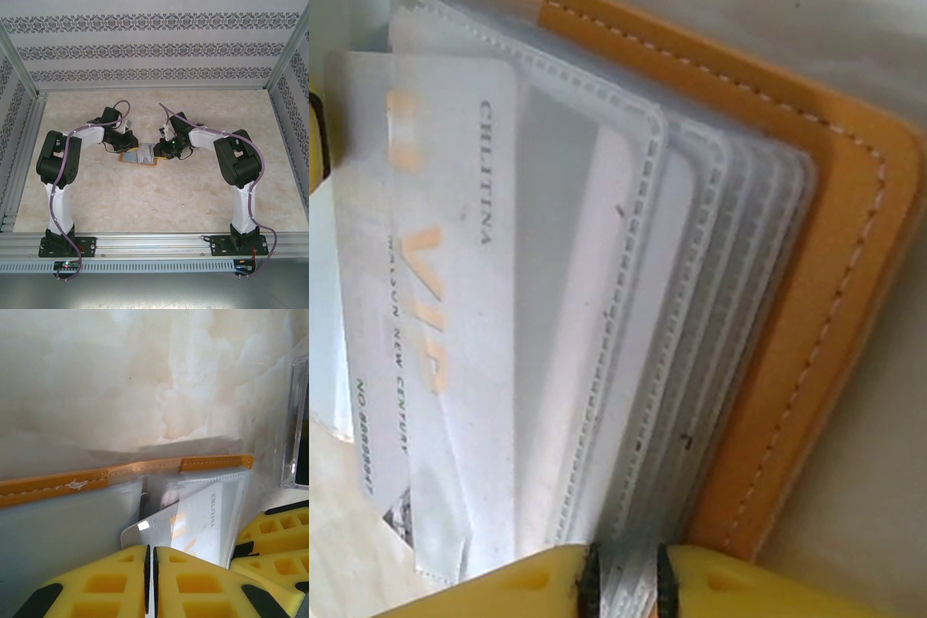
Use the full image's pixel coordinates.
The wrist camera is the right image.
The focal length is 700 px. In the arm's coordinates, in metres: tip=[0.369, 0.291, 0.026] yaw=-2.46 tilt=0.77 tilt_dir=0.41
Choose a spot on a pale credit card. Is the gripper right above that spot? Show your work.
Pale credit card: at (439, 325)
Going straight down, the gripper lands at: (629, 578)
Error right in the image: about -0.035 m
Error up in the image: about 0.030 m
Image right, in the arm's axes = (cos(yaw), sin(yaw)) = (cos(-2.46), sin(-2.46)) = (-0.777, -0.630)
Image up, in the arm's axes = (-sin(yaw), cos(yaw)) = (0.630, -0.777)
Move = error right * image right + error up * image up = -0.035 * (-0.777, -0.630) + 0.030 * (0.630, -0.777) = (0.046, -0.001) m
Target = tip + move = (0.369, 0.291) + (0.046, -0.001) = (0.415, 0.290) m
Distance to move = sqrt(0.046^2 + (-0.001)^2) = 0.046 m
Lined up (within 0.02 m)? 0.046 >= 0.02, so no
